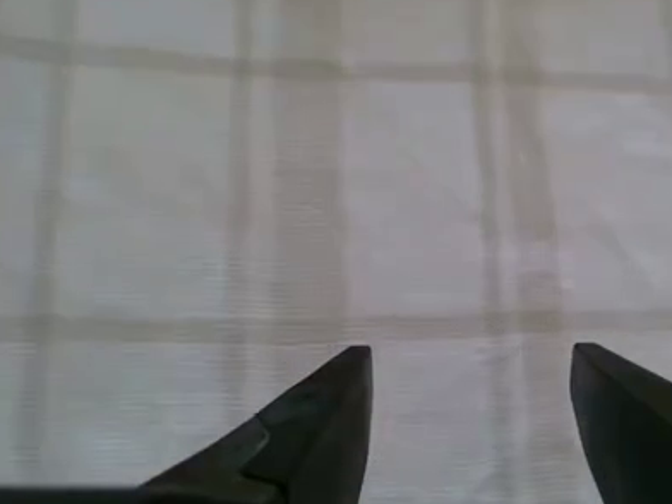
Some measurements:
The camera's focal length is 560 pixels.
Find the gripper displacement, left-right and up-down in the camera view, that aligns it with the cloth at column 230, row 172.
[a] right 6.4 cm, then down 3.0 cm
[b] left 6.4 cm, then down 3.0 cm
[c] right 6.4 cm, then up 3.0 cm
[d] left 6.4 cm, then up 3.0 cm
d

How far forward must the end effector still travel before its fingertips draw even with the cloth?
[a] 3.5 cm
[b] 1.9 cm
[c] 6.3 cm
c

